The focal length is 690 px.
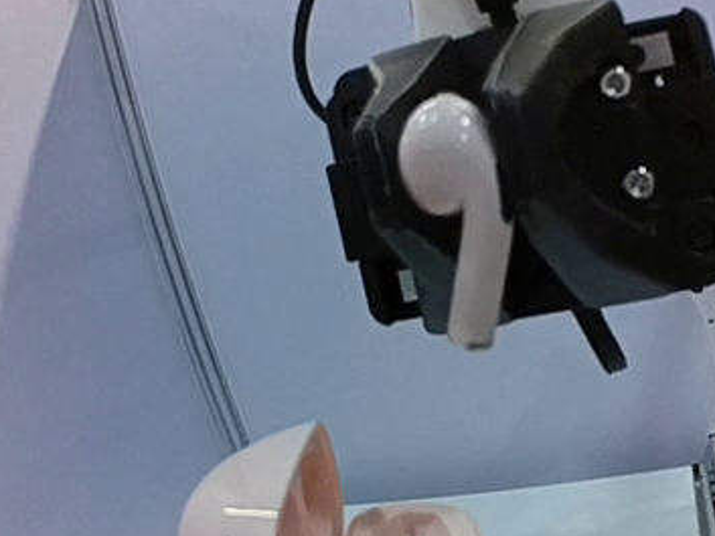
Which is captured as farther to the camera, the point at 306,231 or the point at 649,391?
the point at 306,231

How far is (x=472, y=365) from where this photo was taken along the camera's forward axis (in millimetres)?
951

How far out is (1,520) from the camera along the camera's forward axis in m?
0.68

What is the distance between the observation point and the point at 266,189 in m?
1.00

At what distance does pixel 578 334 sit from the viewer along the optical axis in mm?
886

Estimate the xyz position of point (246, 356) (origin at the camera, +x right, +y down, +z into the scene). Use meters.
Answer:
(-0.178, 0.140, 1.086)

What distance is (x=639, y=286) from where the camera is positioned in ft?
0.41

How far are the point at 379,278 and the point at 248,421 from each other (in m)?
0.99

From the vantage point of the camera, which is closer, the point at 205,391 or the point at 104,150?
the point at 104,150

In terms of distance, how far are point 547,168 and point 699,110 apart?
0.256ft

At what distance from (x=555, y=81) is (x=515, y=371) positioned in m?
0.87

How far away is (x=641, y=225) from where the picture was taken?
127 millimetres

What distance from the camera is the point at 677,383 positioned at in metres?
0.85

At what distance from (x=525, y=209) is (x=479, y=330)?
0.02 m

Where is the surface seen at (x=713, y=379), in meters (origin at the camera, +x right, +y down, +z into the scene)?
(0.478, 0.144, 0.831)

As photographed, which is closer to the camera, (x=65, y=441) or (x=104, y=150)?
(x=65, y=441)

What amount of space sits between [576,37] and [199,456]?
103.0 cm

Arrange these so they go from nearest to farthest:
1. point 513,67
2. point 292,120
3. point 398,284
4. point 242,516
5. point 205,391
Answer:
point 242,516 < point 513,67 < point 398,284 < point 292,120 < point 205,391

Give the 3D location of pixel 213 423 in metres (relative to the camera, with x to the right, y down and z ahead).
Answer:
(-0.237, 0.252, 1.094)

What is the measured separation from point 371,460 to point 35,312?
54.8 centimetres

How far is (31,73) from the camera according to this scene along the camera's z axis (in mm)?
879

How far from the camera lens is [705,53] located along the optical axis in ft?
0.48

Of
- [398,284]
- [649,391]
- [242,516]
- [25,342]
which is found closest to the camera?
[242,516]
